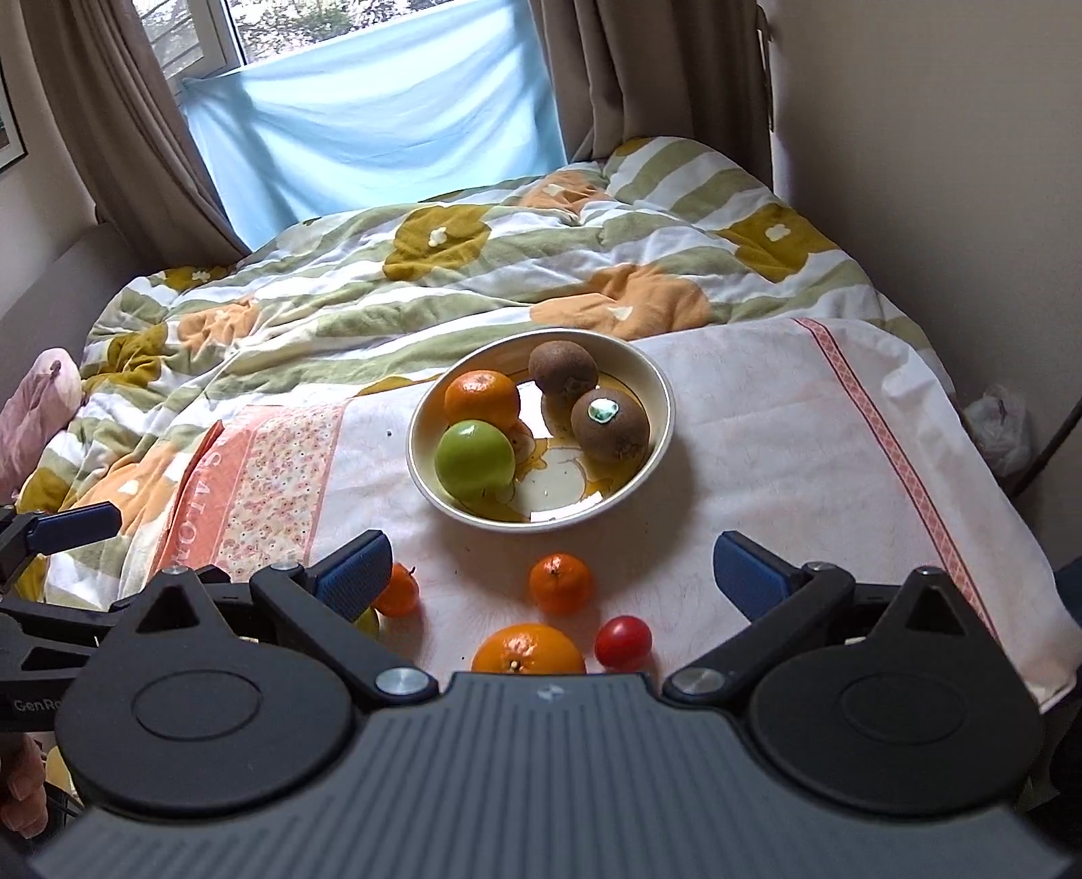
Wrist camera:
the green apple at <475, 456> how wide Roughly 5.4 cm.
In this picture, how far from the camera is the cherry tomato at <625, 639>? Roughly 25.1 cm.
